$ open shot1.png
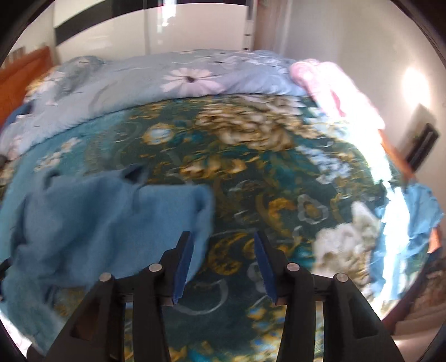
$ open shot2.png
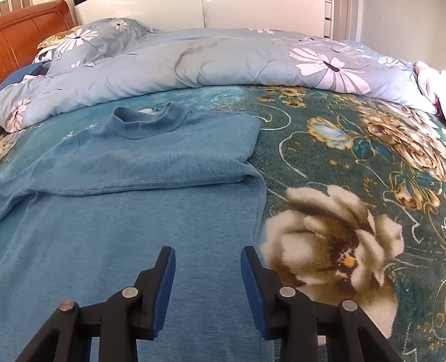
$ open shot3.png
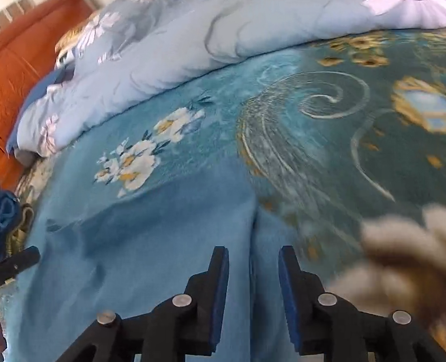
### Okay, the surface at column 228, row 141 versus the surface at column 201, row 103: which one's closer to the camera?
the surface at column 228, row 141

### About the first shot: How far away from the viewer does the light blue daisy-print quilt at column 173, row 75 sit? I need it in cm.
roughly 45 cm

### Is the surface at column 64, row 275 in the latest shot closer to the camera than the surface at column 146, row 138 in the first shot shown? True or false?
true

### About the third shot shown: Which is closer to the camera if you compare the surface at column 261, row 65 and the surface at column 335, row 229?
the surface at column 335, row 229

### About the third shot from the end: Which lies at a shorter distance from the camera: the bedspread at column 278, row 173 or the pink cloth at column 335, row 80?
the bedspread

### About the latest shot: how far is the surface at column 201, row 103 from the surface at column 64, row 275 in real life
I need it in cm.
roughly 30 cm

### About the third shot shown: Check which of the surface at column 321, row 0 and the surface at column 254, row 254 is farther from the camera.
the surface at column 321, row 0

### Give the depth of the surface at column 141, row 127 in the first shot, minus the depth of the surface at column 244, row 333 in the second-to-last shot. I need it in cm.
25 cm

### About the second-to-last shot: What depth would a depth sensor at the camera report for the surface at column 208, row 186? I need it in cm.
roughly 21 cm

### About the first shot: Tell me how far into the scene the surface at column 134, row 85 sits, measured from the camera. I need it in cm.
roughly 43 cm

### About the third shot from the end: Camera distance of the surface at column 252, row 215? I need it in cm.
roughly 23 cm

